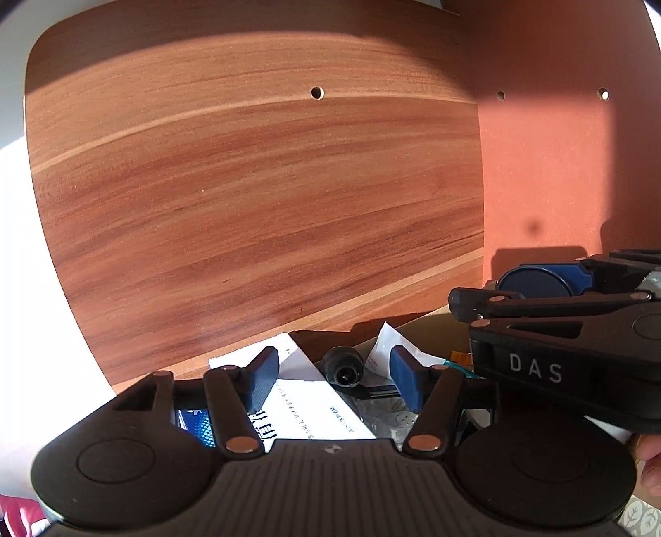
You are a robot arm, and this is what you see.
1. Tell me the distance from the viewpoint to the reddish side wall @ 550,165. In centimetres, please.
It's 18.0 centimetres away.
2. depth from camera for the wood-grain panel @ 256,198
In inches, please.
It's 6.3 inches away.
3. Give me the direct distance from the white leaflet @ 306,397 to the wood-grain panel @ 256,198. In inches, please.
Around 4.2 inches, point to point.
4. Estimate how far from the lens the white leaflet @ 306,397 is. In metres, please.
That's 0.141 metres.
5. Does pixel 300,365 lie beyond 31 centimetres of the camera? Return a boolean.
false
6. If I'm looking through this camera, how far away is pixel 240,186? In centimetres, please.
Somewhere near 15.4 centimetres.
